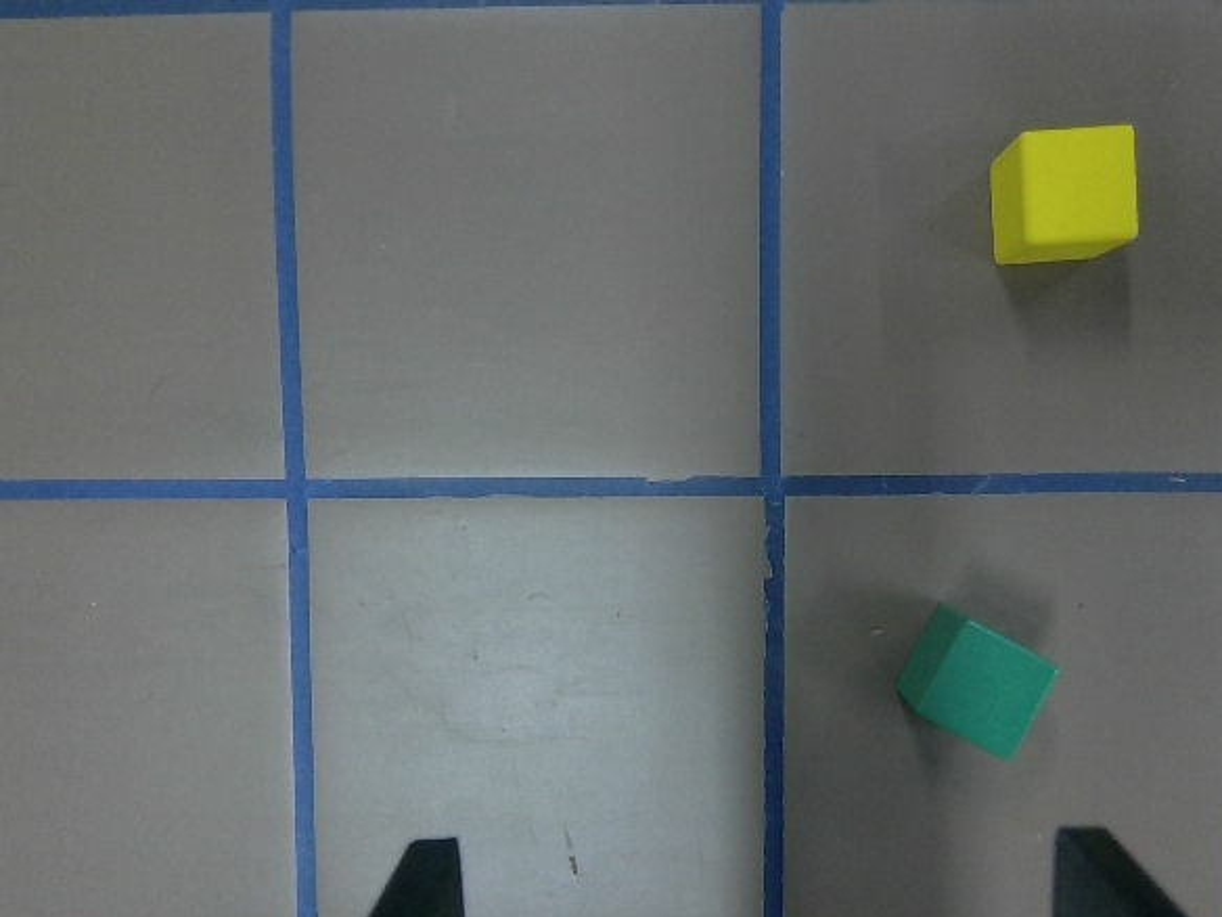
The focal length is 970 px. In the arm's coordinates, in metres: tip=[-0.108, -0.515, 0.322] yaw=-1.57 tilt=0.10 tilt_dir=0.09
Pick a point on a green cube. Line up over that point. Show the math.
Green cube: pixel (974, 681)
Going straight down, the gripper lands at: (711, 610)
Error right in the image ~ 0.116 m
Error up in the image ~ -0.028 m
Image right, in the arm's axes = (cos(yaw), sin(yaw)) = (cos(-1.57), sin(-1.57)) = (0.001, -1.000)
Image up, in the arm's axes = (-sin(yaw), cos(yaw)) = (1.000, 0.001)
Move = error right * image right + error up * image up = 0.116 * (0.001, -1.000) + (-0.028) * (1.000, 0.001) = (-0.028, -0.116) m
Goal = tip + move = (-0.108, -0.515) + (-0.028, -0.116) = (-0.136, -0.631) m
Distance to move = sqrt((-0.028)**2 + (-0.116)**2) = 0.119 m
Lined up before moving (within 0.02 m)? 0.119 >= 0.02, so no
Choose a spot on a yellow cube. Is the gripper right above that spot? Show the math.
Yellow cube: pixel (1061, 183)
Going straight down, the gripper lands at: (711, 610)
Error right in the image ~ 0.155 m
Error up in the image ~ 0.191 m
Image right, in the arm's axes = (cos(yaw), sin(yaw)) = (cos(-1.57), sin(-1.57)) = (0.001, -1.000)
Image up, in the arm's axes = (-sin(yaw), cos(yaw)) = (1.000, 0.001)
Move = error right * image right + error up * image up = 0.155 * (0.001, -1.000) + 0.191 * (1.000, 0.001) = (0.191, -0.155) m
Goal = tip + move = (-0.108, -0.515) + (0.191, -0.155) = (0.083, -0.670) m
Distance to move = sqrt(0.191**2 + (-0.155)**2) = 0.246 m
Lined up (within 0.02 m)? 0.246 >= 0.02, so no
